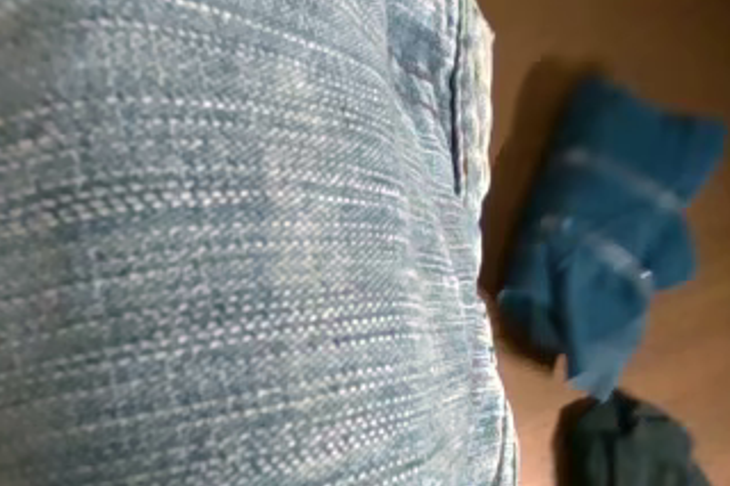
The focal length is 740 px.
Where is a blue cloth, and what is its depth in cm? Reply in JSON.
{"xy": [603, 243], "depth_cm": 53.3}
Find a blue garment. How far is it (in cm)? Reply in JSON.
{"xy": [76, 147], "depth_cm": 6.5}
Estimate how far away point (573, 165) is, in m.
0.540
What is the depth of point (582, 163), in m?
0.539
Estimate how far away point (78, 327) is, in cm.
6.4
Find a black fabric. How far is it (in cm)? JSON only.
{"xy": [633, 466], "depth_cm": 56.5}
